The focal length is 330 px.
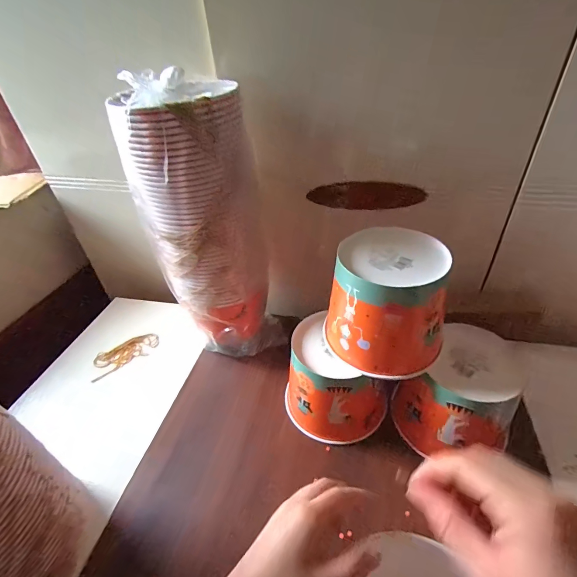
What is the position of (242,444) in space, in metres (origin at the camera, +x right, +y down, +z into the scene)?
(-0.071, 0.237, 0.507)

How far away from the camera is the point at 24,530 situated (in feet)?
1.159

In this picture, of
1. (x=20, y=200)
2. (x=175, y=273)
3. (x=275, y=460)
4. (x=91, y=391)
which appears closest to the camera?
(x=275, y=460)

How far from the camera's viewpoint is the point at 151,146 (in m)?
0.401

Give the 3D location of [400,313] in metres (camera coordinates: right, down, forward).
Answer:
(0.126, 0.028, 0.376)

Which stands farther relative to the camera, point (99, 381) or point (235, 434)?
point (99, 381)

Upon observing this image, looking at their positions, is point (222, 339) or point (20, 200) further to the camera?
point (20, 200)

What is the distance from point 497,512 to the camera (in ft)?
0.541

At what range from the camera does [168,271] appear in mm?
557

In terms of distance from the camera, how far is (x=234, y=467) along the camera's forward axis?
483mm

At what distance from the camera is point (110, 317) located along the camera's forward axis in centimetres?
74.8

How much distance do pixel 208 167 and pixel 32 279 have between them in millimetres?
788

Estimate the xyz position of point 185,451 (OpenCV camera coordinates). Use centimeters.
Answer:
(-15.4, 24.4, 49.8)

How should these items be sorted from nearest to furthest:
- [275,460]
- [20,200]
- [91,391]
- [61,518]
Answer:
[61,518] → [275,460] → [91,391] → [20,200]

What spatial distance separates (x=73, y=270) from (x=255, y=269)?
2.356 ft

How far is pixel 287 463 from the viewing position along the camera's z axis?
0.487m

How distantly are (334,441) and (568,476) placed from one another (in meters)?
0.323

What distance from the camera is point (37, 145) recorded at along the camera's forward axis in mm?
805

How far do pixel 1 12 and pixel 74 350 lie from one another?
69.7cm

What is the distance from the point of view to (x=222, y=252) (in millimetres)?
500

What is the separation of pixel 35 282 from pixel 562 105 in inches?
54.56

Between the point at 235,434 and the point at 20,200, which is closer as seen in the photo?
the point at 235,434

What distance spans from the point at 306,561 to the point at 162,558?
27.7 cm
